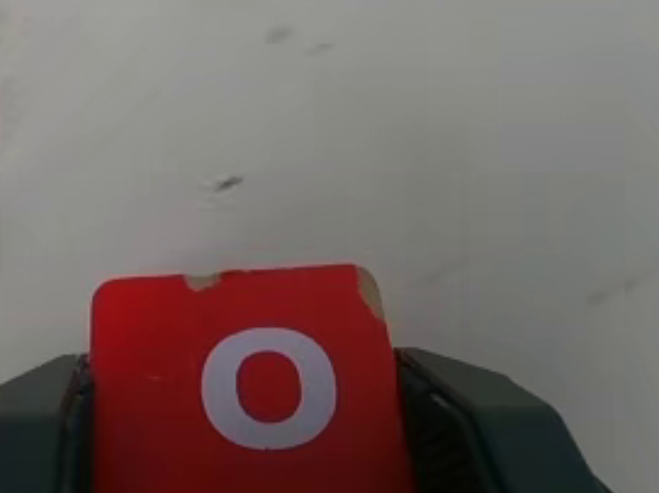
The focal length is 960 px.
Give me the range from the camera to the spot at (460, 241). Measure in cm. 11.4 cm
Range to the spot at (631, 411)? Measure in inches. 4.0 in
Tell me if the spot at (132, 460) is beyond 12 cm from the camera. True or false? False
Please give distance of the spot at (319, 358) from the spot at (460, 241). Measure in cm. 2.9 cm
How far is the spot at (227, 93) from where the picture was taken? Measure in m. 0.126 m
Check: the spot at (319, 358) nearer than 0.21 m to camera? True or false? True
